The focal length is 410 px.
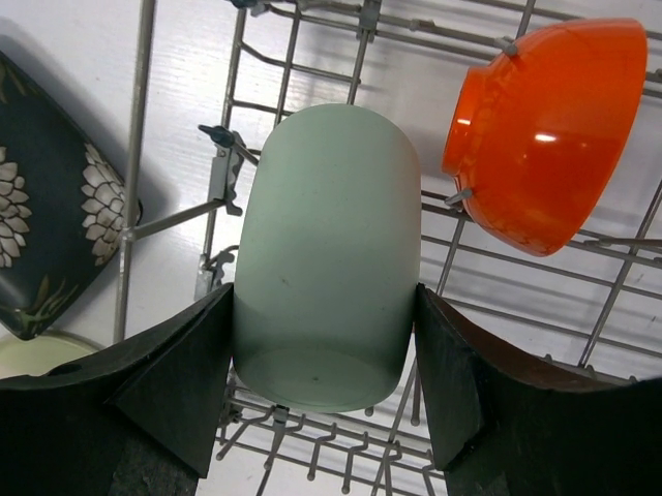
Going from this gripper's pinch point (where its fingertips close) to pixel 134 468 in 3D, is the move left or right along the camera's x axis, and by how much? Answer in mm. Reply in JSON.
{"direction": "left", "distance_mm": 33}

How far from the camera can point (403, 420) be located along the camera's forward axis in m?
0.345

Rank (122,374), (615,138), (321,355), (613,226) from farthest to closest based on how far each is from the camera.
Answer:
1. (613,226)
2. (615,138)
3. (321,355)
4. (122,374)

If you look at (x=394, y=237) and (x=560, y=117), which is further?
(x=560, y=117)

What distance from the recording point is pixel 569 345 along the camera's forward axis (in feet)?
1.005

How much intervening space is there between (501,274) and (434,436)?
21.3 cm

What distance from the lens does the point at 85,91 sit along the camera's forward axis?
1.024 feet

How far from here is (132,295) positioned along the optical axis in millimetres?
358

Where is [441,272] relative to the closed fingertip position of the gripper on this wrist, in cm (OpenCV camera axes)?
(8.1, 0.1, 15.1)

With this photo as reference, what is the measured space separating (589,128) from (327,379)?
0.130 meters

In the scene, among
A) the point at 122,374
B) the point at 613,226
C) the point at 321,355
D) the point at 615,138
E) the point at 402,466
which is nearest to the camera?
the point at 122,374

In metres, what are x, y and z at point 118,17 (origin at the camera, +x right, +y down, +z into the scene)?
(-0.161, -0.167, 0.293)

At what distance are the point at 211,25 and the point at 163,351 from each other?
272 millimetres

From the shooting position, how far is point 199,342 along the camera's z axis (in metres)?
0.105

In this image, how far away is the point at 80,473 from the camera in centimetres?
6.3

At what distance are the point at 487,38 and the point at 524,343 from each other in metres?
0.219

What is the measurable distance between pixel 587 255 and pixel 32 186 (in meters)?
0.435

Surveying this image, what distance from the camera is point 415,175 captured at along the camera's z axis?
0.493ft

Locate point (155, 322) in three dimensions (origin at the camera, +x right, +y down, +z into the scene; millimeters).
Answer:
(-165, 69, 362)

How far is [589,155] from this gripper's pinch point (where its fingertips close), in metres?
0.111

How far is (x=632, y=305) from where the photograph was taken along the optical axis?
29.6 centimetres

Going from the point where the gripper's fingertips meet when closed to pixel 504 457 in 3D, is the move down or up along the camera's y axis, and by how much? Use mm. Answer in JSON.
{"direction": "down", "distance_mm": 17}

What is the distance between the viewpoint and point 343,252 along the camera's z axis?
119mm

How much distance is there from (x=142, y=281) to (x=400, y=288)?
296mm

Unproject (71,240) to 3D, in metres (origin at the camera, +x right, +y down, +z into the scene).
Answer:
(-0.226, -0.005, 0.340)

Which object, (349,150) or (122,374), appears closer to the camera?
(122,374)

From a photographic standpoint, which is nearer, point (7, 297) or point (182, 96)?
point (182, 96)
